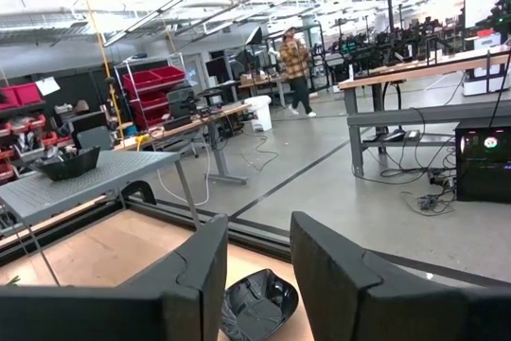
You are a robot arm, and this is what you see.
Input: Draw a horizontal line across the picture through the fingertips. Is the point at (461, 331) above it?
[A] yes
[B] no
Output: [B] no
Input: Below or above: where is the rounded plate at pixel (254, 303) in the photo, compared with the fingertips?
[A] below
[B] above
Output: [A] below
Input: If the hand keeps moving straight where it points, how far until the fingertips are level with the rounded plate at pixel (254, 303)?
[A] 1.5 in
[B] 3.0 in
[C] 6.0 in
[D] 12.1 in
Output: [C] 6.0 in
